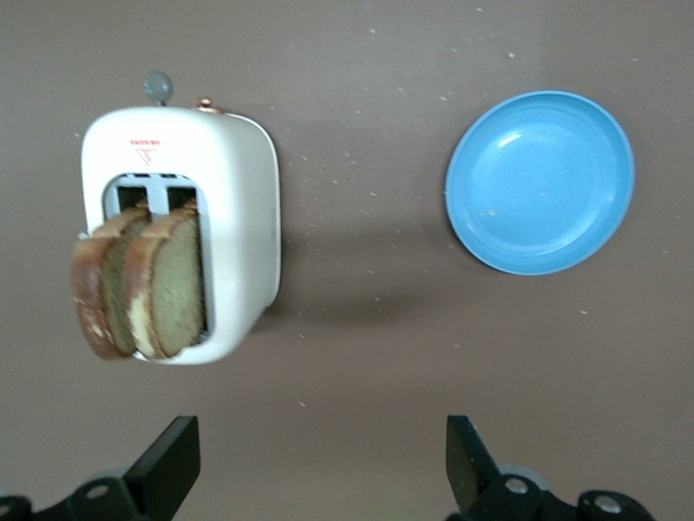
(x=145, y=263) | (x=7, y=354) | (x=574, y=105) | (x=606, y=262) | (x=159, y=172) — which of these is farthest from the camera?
(x=7, y=354)

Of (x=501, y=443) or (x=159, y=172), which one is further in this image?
(x=501, y=443)

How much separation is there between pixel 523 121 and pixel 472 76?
0.073 metres

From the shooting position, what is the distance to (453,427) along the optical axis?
14.6 cm

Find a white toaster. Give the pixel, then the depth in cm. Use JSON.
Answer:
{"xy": [244, 228], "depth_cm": 35.8}

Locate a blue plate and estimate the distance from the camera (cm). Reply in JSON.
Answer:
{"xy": [540, 182], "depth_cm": 47.0}

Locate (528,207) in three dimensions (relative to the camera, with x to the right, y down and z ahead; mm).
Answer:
(203, -65, 478)

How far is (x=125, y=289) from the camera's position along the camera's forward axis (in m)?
0.277

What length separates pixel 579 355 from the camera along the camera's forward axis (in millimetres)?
532

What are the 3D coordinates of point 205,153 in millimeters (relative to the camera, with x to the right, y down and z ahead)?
(-113, -87, 326)

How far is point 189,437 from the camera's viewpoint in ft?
0.464

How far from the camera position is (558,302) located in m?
0.514

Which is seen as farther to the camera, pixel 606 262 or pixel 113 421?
pixel 113 421

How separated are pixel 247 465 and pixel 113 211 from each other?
424 mm

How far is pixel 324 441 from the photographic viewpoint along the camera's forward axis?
585mm

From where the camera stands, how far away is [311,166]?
483 millimetres

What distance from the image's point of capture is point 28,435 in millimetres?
603

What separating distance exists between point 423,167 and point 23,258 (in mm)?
512

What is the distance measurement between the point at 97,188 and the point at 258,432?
1.297ft
